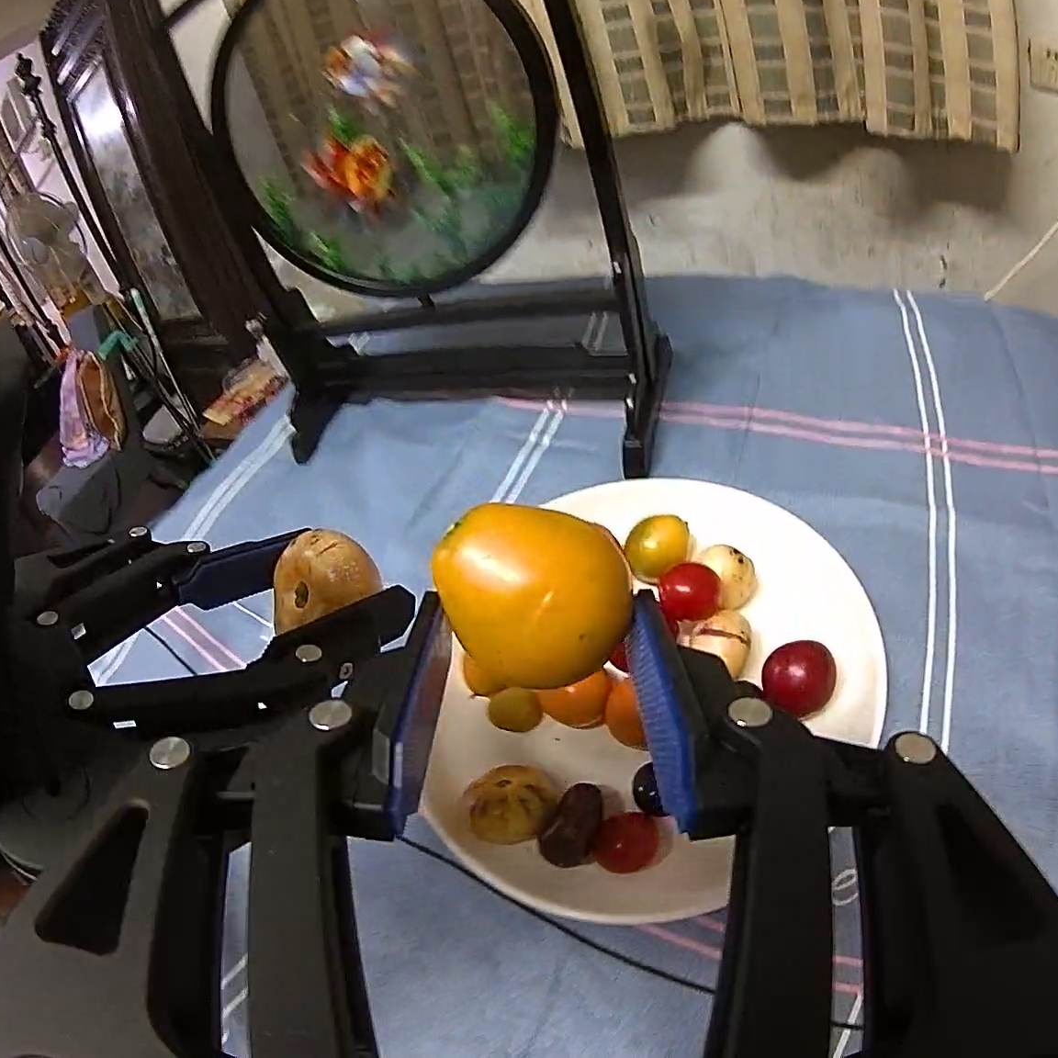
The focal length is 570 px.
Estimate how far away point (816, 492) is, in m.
0.334
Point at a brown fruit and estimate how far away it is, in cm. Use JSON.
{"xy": [326, 577], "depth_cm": 16.4}
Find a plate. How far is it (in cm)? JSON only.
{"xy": [845, 600], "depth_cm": 26.2}
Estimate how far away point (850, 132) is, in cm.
70.4
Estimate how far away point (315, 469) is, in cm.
51.4
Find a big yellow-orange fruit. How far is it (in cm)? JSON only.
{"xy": [533, 595], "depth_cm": 10.2}
